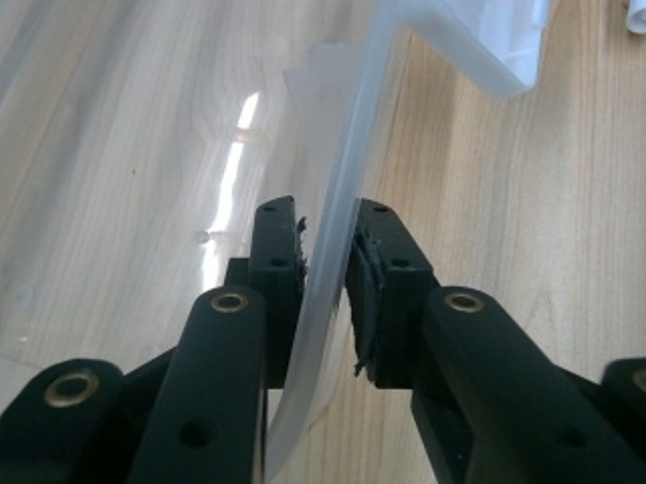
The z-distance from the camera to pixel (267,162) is 19.8 cm.
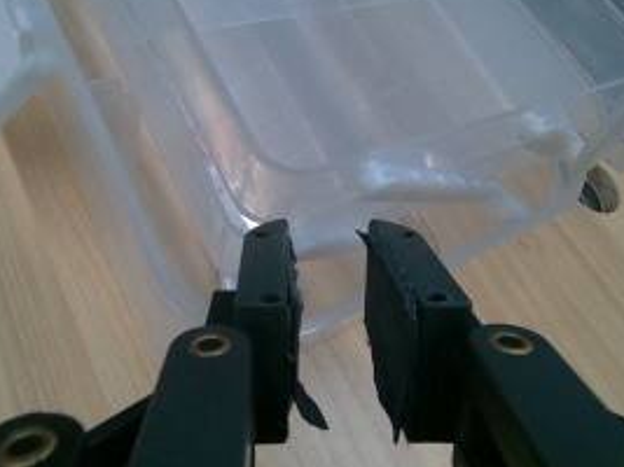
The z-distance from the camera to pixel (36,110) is 25.7 cm.
